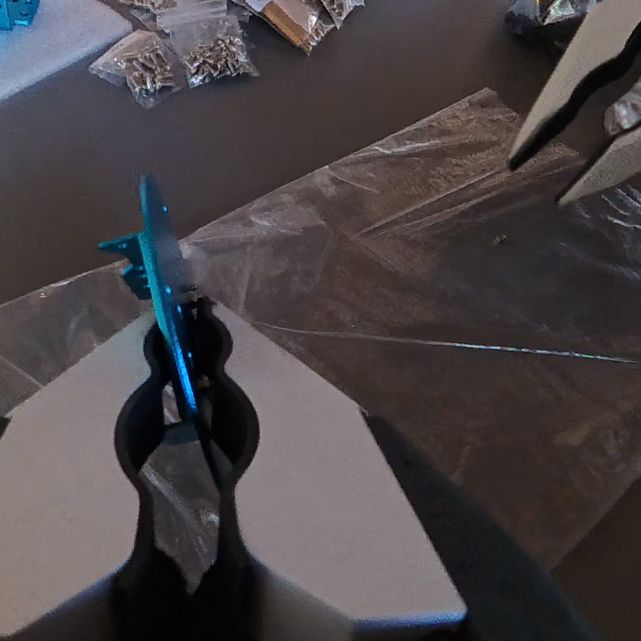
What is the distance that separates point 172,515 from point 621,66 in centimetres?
24.0

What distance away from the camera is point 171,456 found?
0.609 feet

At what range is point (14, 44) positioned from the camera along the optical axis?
0.899 ft

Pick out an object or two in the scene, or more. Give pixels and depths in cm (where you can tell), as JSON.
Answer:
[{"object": "small bracket", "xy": [160, 262], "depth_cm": 10.7}, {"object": "clear plastic bag", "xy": [479, 344]}]

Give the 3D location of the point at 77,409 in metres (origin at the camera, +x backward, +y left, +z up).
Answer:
(-0.090, 0.041, -0.015)

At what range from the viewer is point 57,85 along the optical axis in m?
0.270

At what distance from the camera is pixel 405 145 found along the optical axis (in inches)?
12.15

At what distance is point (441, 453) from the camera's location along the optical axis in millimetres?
218

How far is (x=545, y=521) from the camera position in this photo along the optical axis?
21.5cm

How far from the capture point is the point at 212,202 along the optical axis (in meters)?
0.255

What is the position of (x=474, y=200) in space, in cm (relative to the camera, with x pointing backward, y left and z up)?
(-29.9, -6.7, 5.4)

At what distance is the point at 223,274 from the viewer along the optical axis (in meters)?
0.234
